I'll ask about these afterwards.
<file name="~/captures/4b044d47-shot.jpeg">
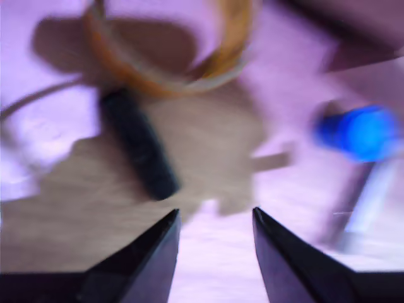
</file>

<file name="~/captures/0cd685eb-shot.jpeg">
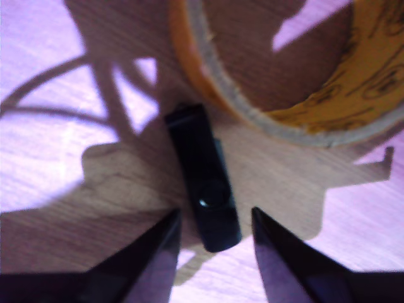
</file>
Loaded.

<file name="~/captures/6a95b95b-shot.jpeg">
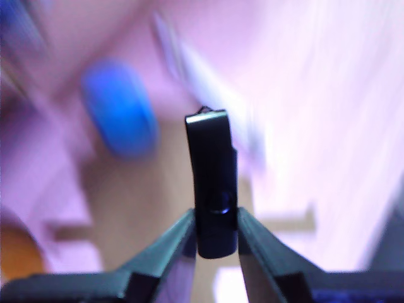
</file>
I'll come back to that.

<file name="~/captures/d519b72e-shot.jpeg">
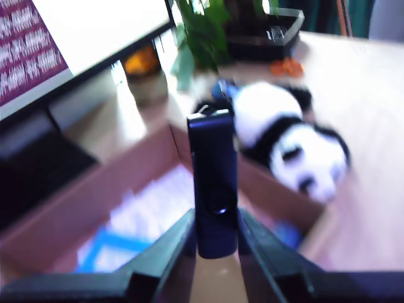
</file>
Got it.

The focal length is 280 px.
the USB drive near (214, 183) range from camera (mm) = 115
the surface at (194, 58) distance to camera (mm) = 514
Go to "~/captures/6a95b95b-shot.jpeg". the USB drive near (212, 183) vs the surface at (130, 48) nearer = USB drive near (212, 183)
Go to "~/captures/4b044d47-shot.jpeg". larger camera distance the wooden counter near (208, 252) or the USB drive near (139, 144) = wooden counter
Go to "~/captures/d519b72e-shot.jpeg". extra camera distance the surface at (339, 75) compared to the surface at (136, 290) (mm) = 400
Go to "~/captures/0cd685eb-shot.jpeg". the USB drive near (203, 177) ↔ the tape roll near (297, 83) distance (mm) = 61
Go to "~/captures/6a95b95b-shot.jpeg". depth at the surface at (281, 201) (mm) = 215
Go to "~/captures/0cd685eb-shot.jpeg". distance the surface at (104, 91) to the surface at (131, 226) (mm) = 63
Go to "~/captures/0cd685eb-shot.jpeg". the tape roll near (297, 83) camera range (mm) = 131
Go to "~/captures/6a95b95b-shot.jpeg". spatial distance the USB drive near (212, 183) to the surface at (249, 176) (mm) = 108
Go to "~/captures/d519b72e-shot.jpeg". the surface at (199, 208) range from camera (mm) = 119
